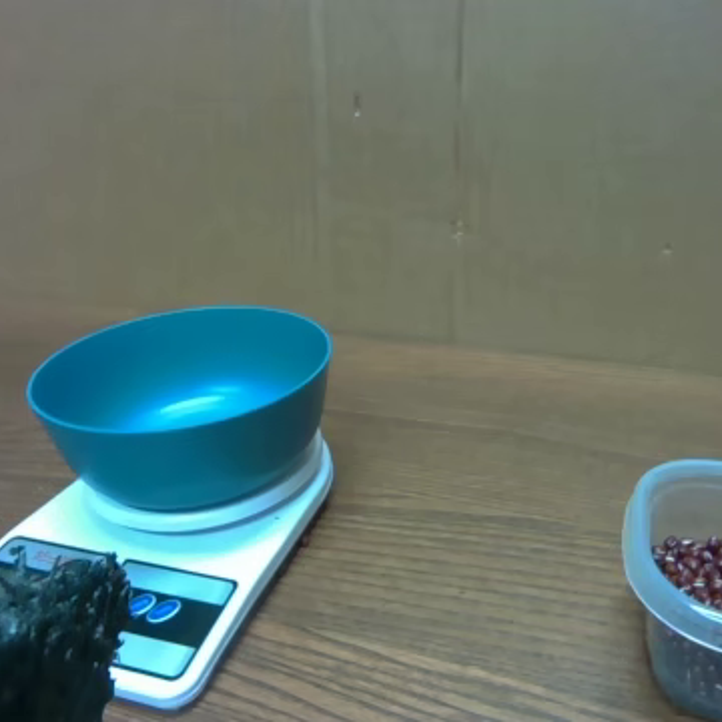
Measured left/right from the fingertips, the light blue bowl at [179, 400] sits 18.5 cm left.
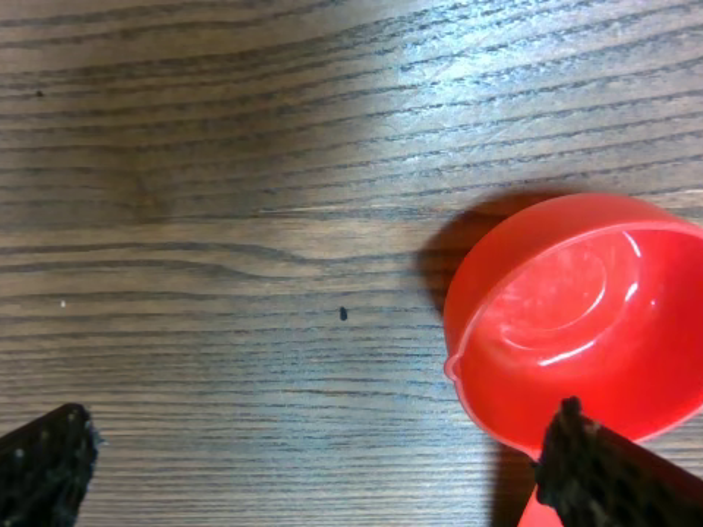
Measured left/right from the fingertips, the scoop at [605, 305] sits 7.6 cm right.
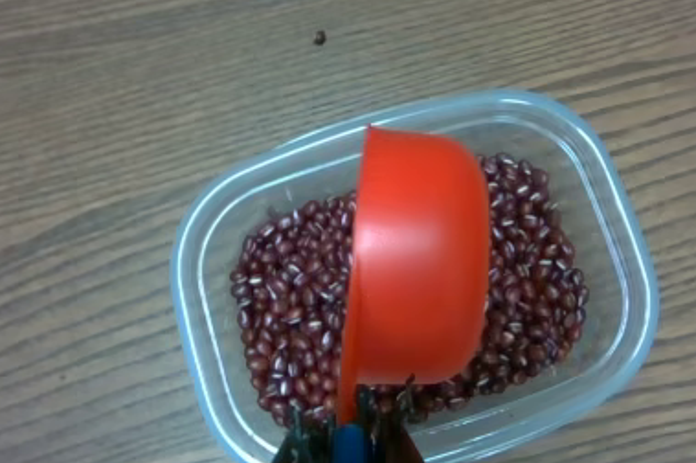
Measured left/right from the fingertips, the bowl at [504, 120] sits 4.9 cm right.
